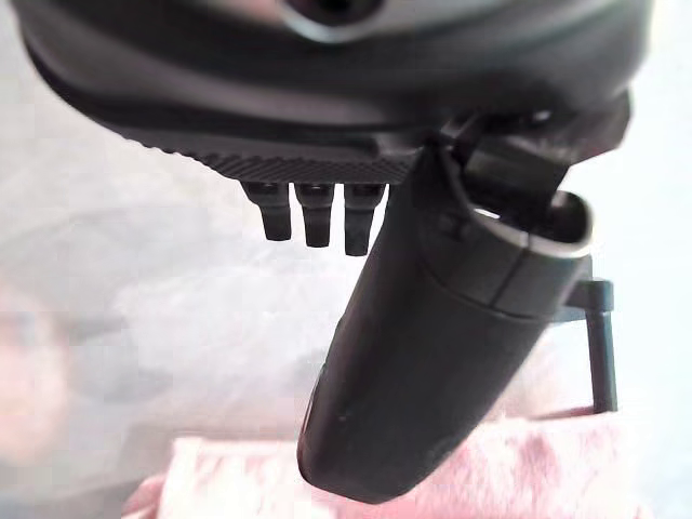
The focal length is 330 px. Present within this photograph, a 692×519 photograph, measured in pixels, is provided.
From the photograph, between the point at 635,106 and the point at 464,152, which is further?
the point at 635,106

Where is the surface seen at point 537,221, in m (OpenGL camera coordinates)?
(0.033, 0.008, -0.056)

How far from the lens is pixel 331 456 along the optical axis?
0.085m

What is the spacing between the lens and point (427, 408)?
68mm

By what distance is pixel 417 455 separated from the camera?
0.075 m

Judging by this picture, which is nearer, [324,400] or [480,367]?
[480,367]

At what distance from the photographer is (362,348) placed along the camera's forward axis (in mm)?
71

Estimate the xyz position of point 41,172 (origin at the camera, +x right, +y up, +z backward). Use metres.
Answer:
(-0.249, 0.080, -0.267)

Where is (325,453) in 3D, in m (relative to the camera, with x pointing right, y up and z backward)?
(-0.005, -0.048, -0.086)

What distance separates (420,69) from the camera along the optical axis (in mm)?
43

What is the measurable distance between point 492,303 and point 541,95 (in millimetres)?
31

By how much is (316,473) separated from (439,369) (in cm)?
5.6

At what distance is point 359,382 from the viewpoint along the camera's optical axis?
7.4 centimetres

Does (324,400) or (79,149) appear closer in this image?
(324,400)

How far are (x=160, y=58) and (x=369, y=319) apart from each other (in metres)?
0.055

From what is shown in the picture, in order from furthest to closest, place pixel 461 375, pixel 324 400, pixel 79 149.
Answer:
pixel 79 149, pixel 324 400, pixel 461 375

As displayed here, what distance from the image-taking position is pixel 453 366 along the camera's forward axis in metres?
0.061

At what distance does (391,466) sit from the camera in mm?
78

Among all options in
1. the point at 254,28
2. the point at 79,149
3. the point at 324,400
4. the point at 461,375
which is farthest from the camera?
the point at 79,149

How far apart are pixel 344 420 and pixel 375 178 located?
5.8cm

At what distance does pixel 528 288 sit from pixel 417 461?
49 millimetres

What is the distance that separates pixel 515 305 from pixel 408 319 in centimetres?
1.8

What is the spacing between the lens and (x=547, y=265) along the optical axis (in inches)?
1.95
